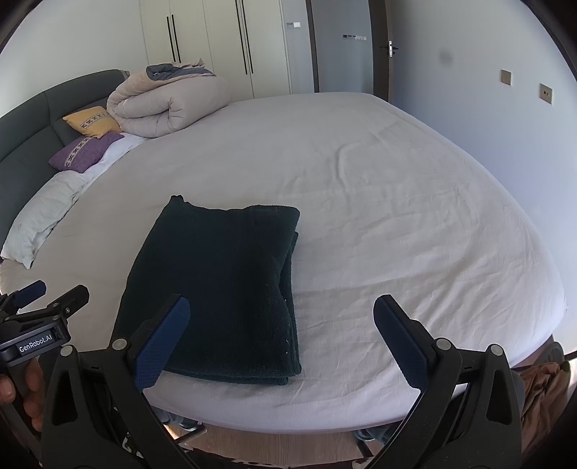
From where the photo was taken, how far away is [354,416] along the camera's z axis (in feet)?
0.401

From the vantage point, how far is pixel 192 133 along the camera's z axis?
26.97 inches

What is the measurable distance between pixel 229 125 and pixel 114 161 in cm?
51.3

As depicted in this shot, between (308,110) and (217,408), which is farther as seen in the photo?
(308,110)

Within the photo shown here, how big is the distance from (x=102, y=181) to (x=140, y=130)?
0.522m

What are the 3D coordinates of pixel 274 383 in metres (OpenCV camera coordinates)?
(-0.009, 0.123, 0.150)

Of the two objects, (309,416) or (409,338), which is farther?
(309,416)

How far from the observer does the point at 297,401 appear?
0.454 ft

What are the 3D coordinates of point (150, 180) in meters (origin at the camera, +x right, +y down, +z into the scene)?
(-0.317, -0.120, 0.445)

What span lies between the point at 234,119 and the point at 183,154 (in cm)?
29.3

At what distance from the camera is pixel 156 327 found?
71 mm

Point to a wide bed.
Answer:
(379, 188)

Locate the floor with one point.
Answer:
[288, 447]

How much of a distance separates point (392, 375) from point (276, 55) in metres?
2.321

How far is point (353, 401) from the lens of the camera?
132 mm

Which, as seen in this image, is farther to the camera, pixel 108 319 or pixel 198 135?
pixel 198 135

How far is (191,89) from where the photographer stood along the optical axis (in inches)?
32.74

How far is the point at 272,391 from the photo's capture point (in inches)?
5.75

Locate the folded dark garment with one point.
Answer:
[220, 288]

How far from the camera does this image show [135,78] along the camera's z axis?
0.712m
